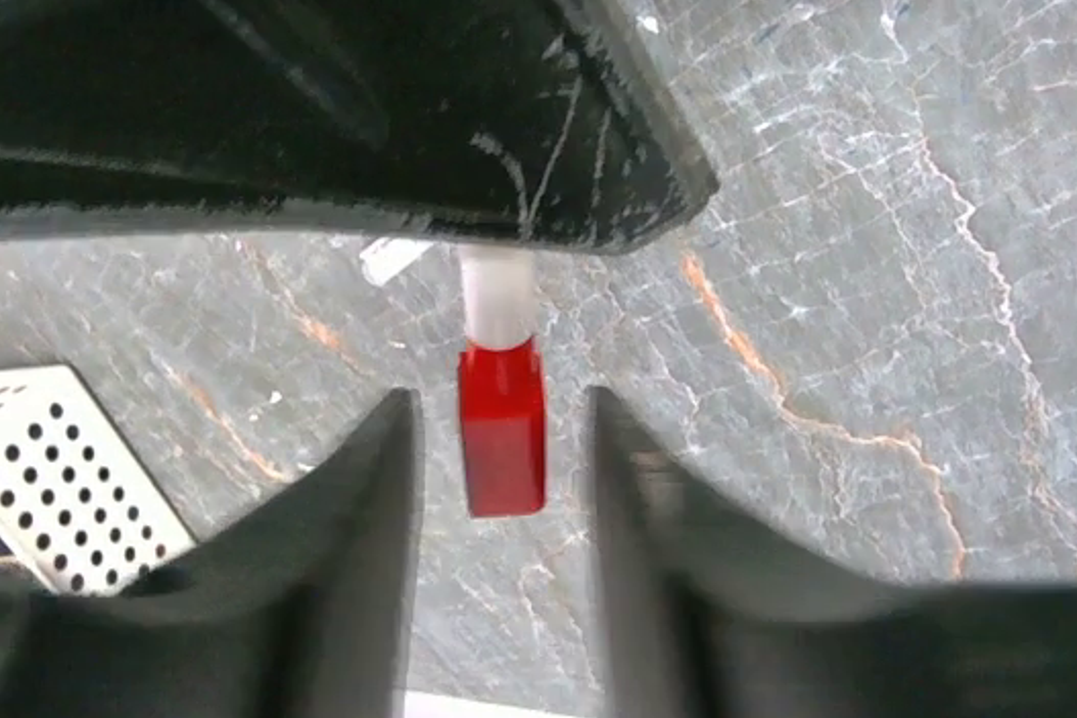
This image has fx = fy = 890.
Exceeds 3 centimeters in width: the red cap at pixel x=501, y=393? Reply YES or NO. NO.
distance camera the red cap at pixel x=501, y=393 11.5 centimeters.
